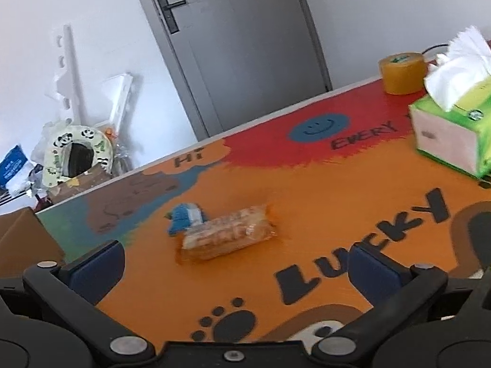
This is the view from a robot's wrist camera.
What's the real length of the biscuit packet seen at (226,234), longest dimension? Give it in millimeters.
89 millimeters
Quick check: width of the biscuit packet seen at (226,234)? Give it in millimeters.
38 millimeters
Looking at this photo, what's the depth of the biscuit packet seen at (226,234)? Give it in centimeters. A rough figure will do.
33 centimeters
